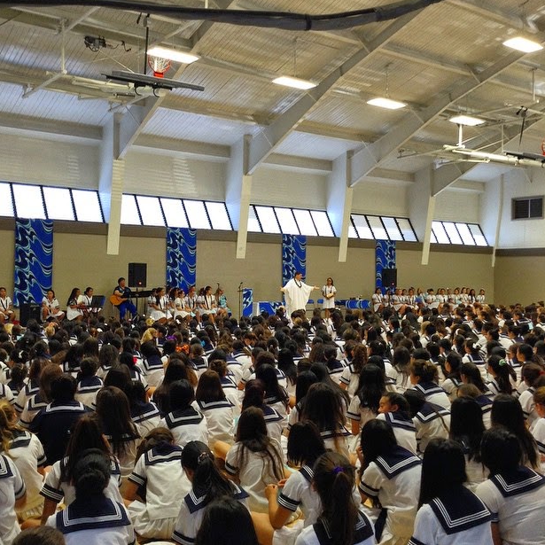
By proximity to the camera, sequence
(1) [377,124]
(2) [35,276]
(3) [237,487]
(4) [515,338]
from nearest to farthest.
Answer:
(3) [237,487], (4) [515,338], (2) [35,276], (1) [377,124]

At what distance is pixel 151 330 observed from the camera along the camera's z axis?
9.74m

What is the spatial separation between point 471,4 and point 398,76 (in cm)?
383

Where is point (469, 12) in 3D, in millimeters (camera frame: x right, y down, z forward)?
(4255, -5616, 13758)

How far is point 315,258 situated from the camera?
2176cm

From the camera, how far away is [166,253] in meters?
19.0

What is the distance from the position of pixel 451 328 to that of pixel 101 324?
6358 millimetres

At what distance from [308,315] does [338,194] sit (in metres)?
4.46

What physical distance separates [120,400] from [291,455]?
132 centimetres

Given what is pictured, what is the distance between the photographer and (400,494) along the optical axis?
3.67 m

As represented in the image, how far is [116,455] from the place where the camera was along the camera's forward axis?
14.2 ft

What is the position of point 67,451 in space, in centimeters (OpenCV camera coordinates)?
(-114, 100, 351)

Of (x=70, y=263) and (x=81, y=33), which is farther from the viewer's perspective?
(x=70, y=263)

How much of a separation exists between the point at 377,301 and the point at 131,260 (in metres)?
8.61

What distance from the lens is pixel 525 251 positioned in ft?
82.6

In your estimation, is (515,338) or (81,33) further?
(81,33)

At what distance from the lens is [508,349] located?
8592 mm

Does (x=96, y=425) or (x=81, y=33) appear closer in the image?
(x=96, y=425)

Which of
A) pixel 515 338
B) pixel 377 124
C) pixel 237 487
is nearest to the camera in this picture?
pixel 237 487

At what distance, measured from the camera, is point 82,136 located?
57.3 feet

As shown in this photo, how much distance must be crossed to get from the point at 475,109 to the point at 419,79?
3054mm

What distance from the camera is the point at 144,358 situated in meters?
7.57

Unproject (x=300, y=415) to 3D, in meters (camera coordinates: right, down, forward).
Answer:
(0.22, 1.10, 4.89)
